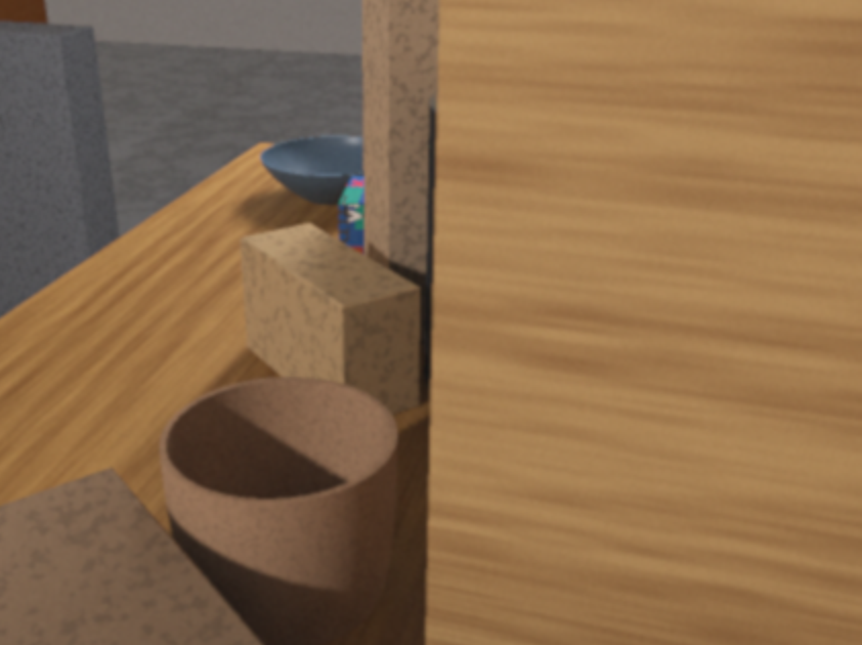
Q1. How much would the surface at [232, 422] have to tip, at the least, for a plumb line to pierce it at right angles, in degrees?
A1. 89

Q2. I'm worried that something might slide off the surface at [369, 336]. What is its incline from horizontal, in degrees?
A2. 90

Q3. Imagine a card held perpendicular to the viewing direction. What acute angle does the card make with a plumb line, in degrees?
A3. 25

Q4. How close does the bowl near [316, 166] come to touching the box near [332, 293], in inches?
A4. 5

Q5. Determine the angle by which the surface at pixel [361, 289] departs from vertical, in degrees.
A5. 89

